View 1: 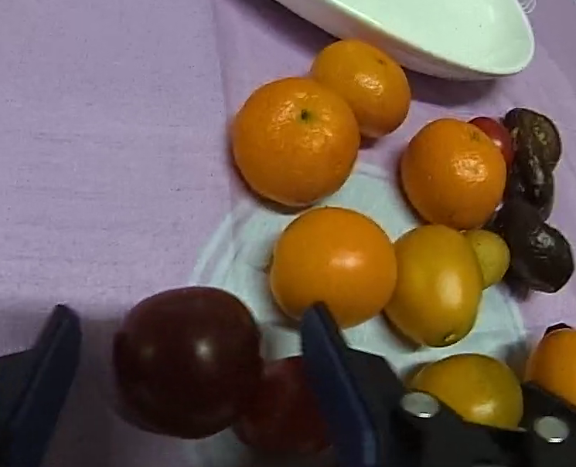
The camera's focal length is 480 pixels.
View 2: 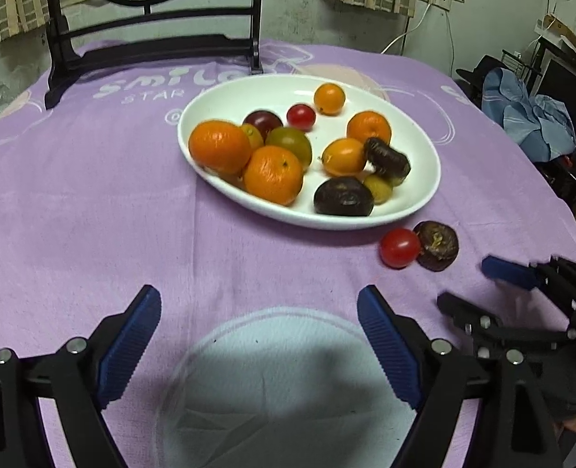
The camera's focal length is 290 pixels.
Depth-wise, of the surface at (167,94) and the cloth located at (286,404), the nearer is the cloth located at (286,404).
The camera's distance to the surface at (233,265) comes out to 0.19 m.
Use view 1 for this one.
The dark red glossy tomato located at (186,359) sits 0.10 m from the camera.
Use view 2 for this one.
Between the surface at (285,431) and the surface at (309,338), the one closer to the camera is the surface at (285,431).
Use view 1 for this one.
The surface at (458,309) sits 0.15 m from the camera.
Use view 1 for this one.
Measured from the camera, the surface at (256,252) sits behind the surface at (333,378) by 0.06 m.
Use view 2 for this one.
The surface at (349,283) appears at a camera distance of 0.19 m.
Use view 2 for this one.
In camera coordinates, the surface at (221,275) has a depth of 0.18 m.
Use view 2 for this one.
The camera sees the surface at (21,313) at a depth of 0.13 m.
